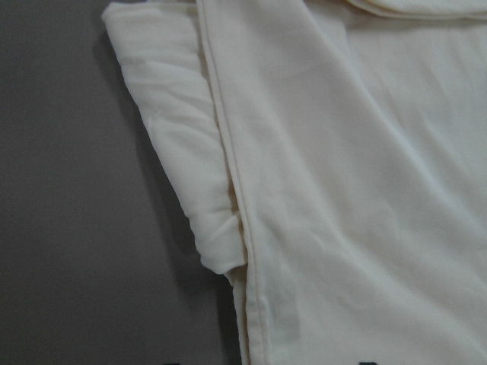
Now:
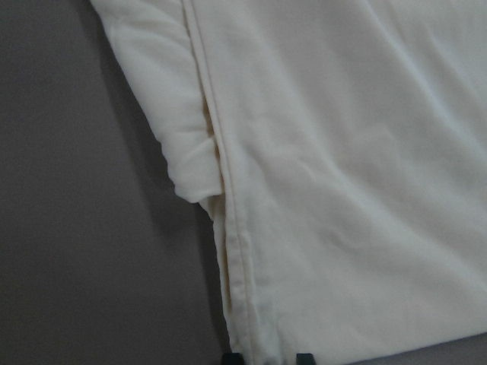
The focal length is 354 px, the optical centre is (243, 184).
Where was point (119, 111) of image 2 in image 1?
[149, 186]
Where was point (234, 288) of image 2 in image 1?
[253, 348]
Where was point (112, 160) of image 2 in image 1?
[142, 231]
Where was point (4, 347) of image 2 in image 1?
out of view
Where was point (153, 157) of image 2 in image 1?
[178, 227]
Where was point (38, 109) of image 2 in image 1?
[79, 185]
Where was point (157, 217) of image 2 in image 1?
[181, 281]
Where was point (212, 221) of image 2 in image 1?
[232, 287]
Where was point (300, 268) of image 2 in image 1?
[308, 328]
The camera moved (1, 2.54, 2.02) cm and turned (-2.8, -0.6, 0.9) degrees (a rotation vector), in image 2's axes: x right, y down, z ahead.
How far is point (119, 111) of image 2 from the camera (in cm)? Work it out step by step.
Match in image 1: (149, 186)
Lens distortion: small
Without the rotation = (149, 186) rotated by (2.8, 0.6, -0.9) degrees = (153, 170)
Disparity in y = 170 - 111 = 59 px
Pixels from centre = 170 - 184 = -14 px
Depth = (focal length * move down - pixels from centre * move ahead) / disparity = (354 * 2.54 - (-14) * 2.02) / 59 = (899.16 - (-28.28)) / 59 = 927.44 / 59 = 15.7 cm
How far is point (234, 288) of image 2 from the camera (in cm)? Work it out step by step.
Match in image 1: (253, 348)
Lens distortion: small
Without the rotation = (253, 348) rotated by (2.8, 0.6, -0.9) degrees = (259, 327)
Disparity in y = 327 - 288 = 39 px
Pixels from centre = 327 - 184 = 143 px
Depth = (focal length * move down - pixels from centre * move ahead) / disparity = (354 * 2.54 - 143 * 2.02) / 39 = (899.16 - 288.86) / 39 = 610.3 / 39 = 15.6 cm
